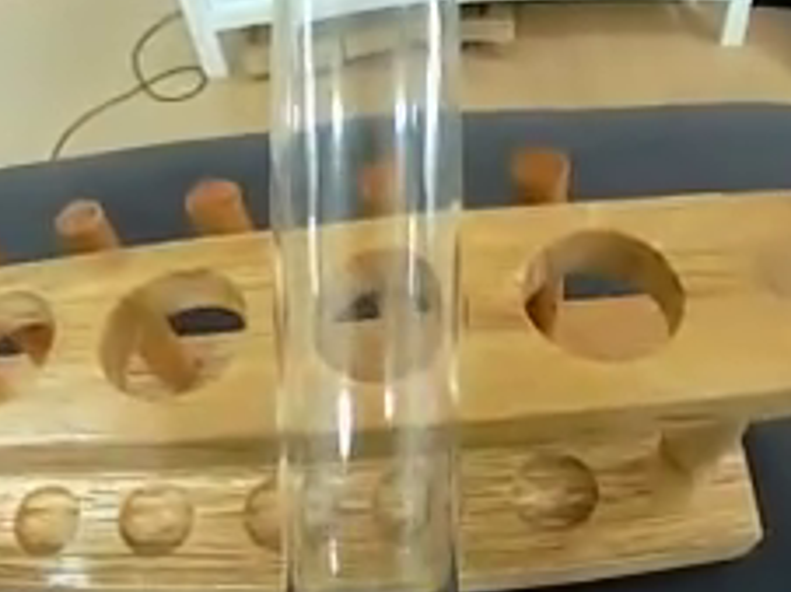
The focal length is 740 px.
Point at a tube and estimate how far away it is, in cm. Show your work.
Pixel: (365, 138)
Endpoints: (281, 476), (456, 476)
Size in the image = 456 − 281 = 175 px
Actual size ≈ 2.1 cm
Depth = focal length × actual size ÷ size in the image = 740 × 2.1 ÷ 175 = 8.9 cm
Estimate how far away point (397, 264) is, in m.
0.09
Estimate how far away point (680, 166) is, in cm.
22.2
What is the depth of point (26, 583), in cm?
16.0
